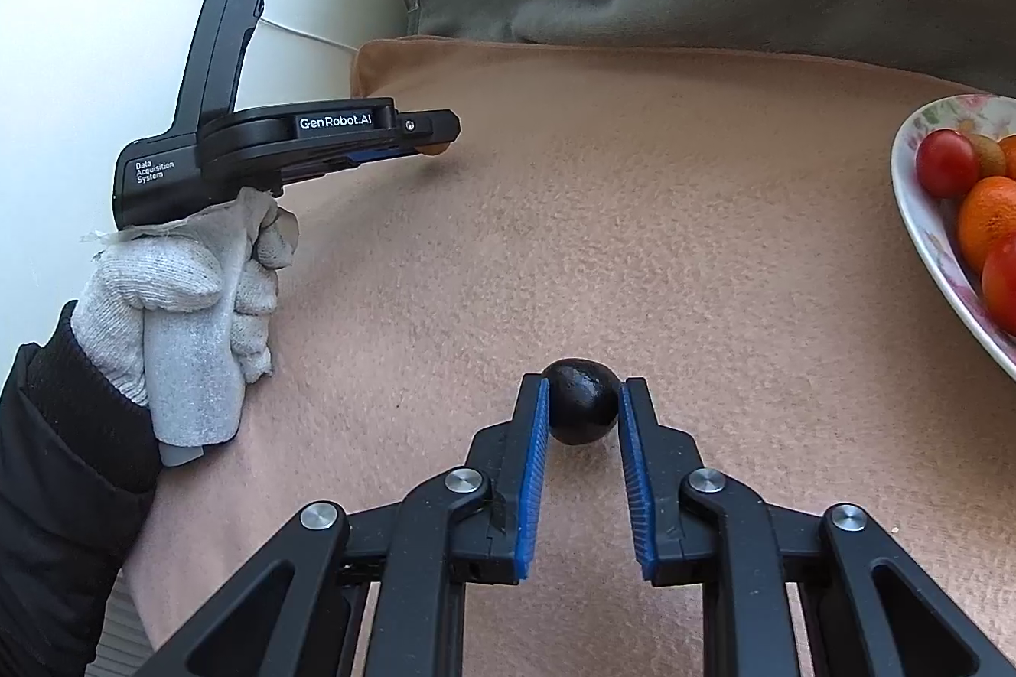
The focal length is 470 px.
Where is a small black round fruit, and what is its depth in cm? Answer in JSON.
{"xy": [581, 398], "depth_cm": 11.9}
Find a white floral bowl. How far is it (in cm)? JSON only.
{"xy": [934, 240], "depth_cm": 12.0}
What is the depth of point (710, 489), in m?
0.073
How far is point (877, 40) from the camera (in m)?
0.192
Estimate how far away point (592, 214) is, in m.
0.206
